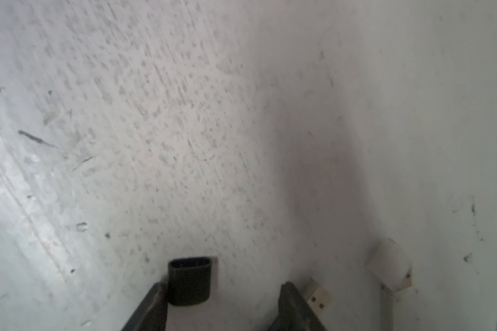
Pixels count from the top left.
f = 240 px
Prompt: Does nudging the black cap located at (x=189, y=282) on its left side, as the camera sees it, move it farther or closer, relative to the white drive located at (x=393, y=325)?
Response: closer

Prompt: From the camera's view, is it untrue that the black cap located at (x=189, y=282) is not to the left of the black usb drive located at (x=318, y=297)?
Response: yes

Prompt: Want the white drive located at (x=393, y=325) closer to the image centre? Push it from which side, left or right?
Response: right

